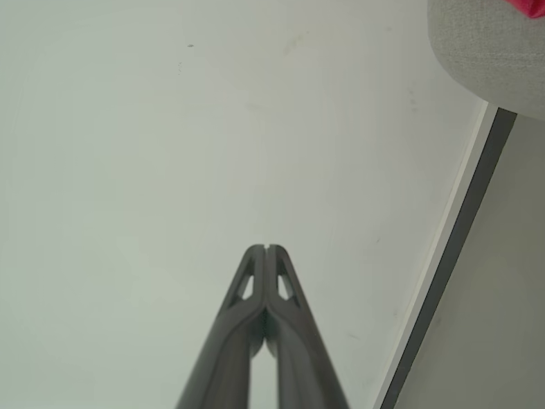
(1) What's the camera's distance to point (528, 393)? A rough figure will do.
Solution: 537 mm
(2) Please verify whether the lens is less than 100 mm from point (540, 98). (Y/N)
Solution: N
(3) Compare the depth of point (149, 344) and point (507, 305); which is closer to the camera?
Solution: Point (507, 305)
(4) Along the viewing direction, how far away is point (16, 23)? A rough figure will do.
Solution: 533 mm
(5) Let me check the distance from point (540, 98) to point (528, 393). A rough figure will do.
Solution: 550 mm
